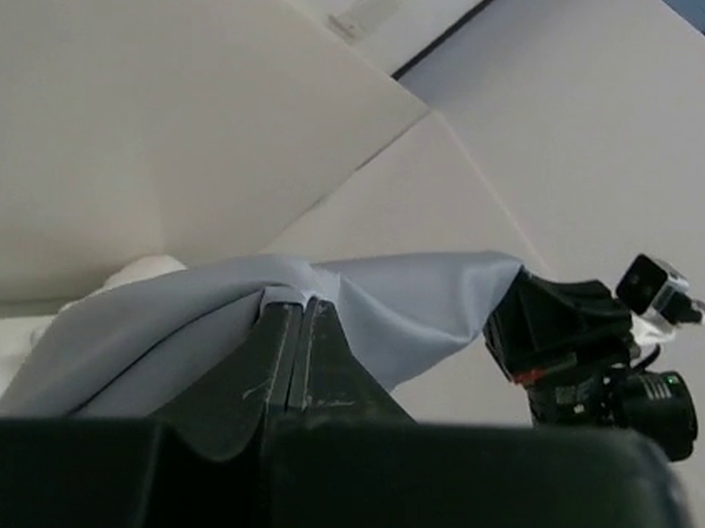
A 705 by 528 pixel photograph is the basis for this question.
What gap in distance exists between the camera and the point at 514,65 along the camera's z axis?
100.7 centimetres

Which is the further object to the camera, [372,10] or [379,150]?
[379,150]

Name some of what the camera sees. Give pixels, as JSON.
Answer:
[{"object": "grey cloth", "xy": [359, 305]}]

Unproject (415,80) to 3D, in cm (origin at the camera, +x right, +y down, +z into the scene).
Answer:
(10.4, -30.2, 107.1)

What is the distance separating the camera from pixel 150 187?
0.790 metres

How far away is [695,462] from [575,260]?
31.7cm

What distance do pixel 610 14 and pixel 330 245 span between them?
1.870 ft

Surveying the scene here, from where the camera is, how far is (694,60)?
905 millimetres

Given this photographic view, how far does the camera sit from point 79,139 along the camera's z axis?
625 mm

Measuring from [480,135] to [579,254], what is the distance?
0.237 m

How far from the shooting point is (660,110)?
3.043 feet

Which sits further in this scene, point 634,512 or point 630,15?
point 630,15

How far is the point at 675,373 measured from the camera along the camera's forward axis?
1.751 ft

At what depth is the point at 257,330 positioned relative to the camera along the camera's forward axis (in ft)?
0.382

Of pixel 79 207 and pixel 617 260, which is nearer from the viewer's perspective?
pixel 79 207

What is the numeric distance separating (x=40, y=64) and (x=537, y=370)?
1.491 ft

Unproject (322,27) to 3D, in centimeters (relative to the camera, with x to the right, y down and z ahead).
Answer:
(-3.4, -26.5, 72.0)

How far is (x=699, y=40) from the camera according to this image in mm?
900
